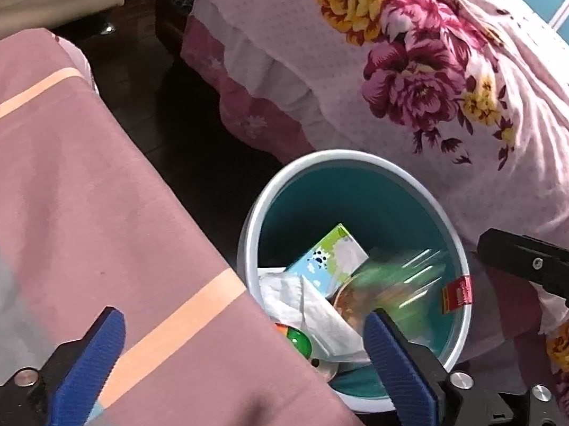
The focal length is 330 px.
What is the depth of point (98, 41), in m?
0.969
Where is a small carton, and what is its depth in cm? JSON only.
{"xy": [337, 255], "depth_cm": 32.9}
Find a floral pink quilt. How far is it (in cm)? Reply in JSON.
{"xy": [340, 26], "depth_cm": 32.4}
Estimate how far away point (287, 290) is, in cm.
31.3
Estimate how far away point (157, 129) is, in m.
0.847
